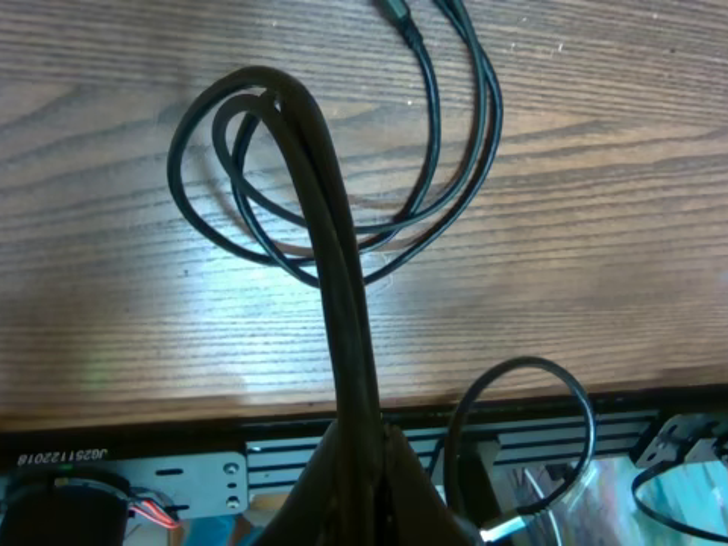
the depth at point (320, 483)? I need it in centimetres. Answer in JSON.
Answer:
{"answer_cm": 6.8}
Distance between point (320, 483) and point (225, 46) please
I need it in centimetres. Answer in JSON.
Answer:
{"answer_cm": 17.5}
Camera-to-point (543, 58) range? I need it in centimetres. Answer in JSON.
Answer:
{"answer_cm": 21.2}
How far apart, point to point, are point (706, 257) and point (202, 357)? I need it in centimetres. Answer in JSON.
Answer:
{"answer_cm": 31.4}
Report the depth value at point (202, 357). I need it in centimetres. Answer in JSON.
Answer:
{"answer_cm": 28.3}
